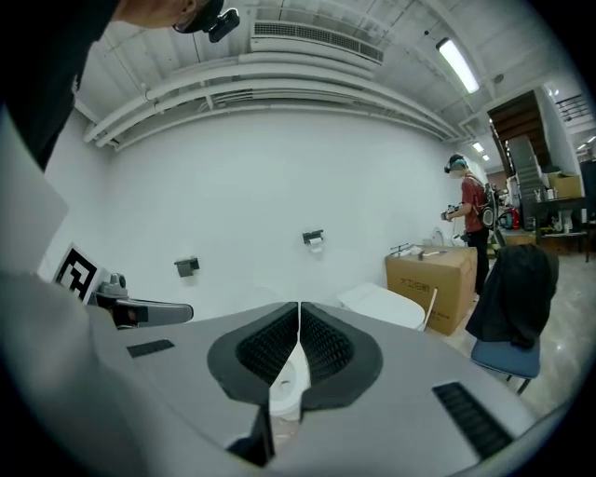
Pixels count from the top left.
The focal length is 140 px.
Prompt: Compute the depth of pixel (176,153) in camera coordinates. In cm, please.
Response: 104.2 cm.

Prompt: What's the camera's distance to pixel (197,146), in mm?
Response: 1090 mm.

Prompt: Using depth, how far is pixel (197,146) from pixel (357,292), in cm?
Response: 207.3 cm.

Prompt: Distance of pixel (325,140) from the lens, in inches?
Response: 53.5 in.

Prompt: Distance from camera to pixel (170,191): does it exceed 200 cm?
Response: No.

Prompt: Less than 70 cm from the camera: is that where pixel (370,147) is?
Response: No.

